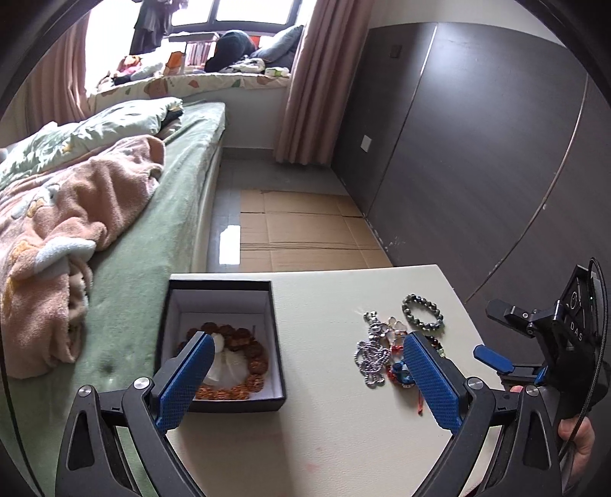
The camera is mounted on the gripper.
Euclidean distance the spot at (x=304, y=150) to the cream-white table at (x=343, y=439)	161.7 cm
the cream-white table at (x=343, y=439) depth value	18.2 cm
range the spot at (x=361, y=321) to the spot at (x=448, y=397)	22.7 cm
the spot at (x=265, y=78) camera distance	115.9 cm
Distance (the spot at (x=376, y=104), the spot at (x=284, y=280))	127.8 cm
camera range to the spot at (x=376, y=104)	106.7 cm
